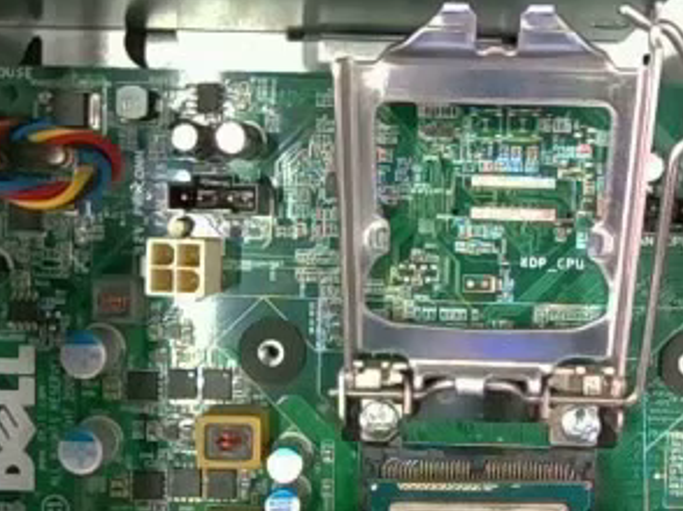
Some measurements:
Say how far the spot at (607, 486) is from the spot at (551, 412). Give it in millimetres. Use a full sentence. The 3D distance between the spot at (607, 486) and the spot at (551, 412) comes to 18 mm.
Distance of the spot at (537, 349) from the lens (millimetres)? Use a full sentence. The camera is separated from the spot at (537, 349) by 159 mm.
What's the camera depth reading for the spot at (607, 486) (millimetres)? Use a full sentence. The camera is separated from the spot at (607, 486) by 160 mm.
